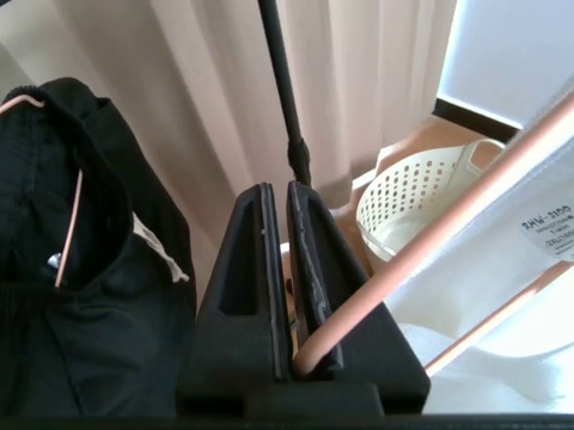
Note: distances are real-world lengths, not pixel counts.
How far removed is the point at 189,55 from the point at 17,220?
0.433 meters

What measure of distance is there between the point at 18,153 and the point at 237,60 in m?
0.476

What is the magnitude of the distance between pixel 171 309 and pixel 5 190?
0.241 m

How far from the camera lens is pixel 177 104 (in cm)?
70.2

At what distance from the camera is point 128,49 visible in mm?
577

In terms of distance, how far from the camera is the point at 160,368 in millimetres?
434

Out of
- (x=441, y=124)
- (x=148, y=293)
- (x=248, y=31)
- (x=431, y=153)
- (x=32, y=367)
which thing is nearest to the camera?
(x=32, y=367)

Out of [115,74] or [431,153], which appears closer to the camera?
[115,74]

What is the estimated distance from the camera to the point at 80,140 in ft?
1.268

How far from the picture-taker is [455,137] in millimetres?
1554

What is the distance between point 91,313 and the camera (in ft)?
1.122

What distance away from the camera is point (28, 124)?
1.155 ft

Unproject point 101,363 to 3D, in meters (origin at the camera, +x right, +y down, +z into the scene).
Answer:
(-0.176, 0.141, 0.349)

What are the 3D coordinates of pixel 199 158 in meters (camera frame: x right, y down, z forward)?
(-0.191, -0.123, 0.822)

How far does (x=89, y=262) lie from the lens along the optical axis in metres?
0.383

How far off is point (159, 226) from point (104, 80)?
26.7 cm

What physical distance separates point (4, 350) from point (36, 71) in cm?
39.4

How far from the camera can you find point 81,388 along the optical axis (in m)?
0.332

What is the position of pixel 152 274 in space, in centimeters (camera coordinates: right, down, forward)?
(-15.9, 7.0, 44.4)

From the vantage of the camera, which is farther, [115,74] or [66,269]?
[115,74]

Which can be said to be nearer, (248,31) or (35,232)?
(35,232)

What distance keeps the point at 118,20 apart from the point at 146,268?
14.79 inches

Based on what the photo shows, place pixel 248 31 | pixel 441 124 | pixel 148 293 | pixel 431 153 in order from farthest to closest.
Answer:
pixel 441 124, pixel 431 153, pixel 248 31, pixel 148 293
